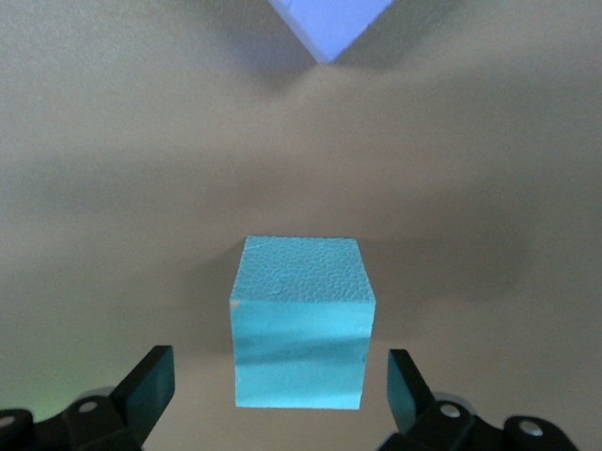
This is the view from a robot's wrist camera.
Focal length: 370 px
[INFO] distance from camera to the point at <191, 284>: 20.7 cm
[INFO] measured depth of the point at <567, 38>: 15.7 cm
[INFO] the point at <194, 379> depth (from camera): 23.9 cm
[INFO] range to the point at <349, 236>: 19.6 cm
